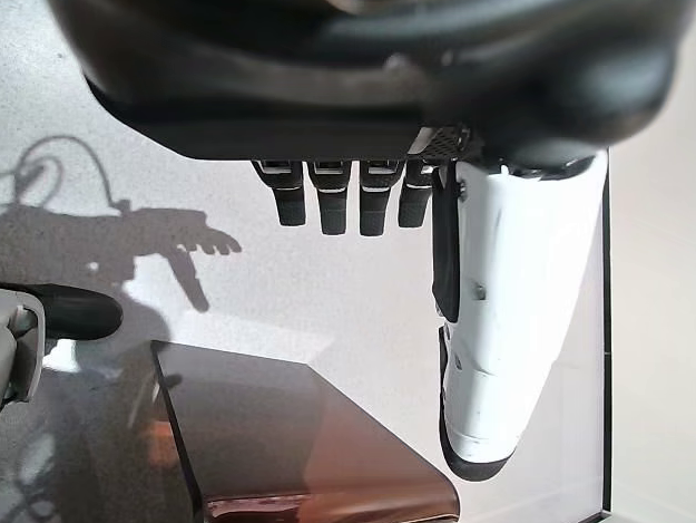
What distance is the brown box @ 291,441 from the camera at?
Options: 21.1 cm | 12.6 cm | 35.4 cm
35.4 cm
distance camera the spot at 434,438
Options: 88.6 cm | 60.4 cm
88.6 cm
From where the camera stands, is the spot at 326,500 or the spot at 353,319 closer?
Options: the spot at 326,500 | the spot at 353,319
the spot at 326,500
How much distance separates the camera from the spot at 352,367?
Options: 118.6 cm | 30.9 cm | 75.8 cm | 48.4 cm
75.8 cm
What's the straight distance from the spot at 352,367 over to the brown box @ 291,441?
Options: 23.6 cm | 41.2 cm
41.2 cm
